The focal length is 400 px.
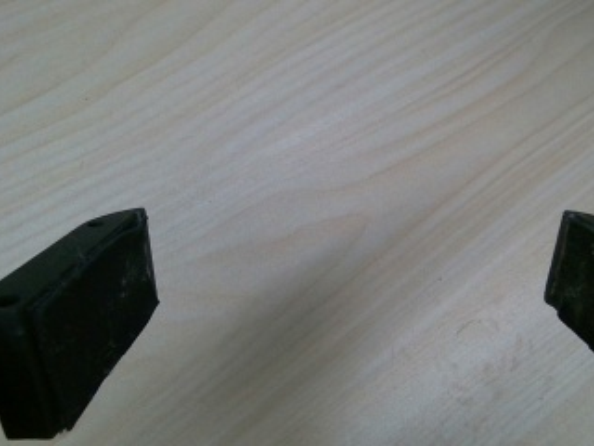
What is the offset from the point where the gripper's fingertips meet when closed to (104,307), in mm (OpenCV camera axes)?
(-52, 13, -36)

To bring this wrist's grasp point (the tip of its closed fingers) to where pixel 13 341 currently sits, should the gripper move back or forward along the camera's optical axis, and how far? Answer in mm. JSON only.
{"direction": "back", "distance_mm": 52}

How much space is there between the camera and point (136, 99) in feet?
0.582

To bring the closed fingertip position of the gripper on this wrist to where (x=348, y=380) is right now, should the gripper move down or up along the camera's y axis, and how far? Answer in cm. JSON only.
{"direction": "down", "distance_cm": 5.7}

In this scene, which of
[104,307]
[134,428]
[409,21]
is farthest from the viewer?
[409,21]

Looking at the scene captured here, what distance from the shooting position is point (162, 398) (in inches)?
5.79

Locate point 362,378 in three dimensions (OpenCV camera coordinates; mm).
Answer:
(25, 59, 152)

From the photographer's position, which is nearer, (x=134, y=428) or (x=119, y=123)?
(x=134, y=428)

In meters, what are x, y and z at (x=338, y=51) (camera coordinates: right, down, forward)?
(0.020, -0.082, 0.190)

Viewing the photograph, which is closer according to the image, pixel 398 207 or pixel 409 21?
pixel 398 207

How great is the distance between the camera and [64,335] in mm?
65

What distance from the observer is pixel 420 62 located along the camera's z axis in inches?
7.53

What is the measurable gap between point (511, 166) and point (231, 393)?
6.08 inches

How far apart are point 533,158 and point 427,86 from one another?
0.197 ft

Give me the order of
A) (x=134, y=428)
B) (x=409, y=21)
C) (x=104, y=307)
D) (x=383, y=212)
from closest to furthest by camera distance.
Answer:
(x=104, y=307)
(x=134, y=428)
(x=383, y=212)
(x=409, y=21)

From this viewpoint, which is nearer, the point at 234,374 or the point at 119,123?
the point at 234,374

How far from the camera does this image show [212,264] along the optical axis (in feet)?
0.526

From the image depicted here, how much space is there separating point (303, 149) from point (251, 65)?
0.154 ft

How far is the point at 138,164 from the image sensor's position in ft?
0.556

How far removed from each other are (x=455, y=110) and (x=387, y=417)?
0.451ft

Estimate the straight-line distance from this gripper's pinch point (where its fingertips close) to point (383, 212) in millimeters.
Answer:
63

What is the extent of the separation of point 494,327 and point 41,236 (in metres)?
0.182

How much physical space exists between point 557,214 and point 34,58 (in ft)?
0.788

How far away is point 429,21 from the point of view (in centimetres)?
19.8

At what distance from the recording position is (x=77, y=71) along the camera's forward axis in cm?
17.9

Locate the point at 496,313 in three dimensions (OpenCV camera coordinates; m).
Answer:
(0.083, 0.037, 0.161)

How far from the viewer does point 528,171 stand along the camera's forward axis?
17.9 centimetres
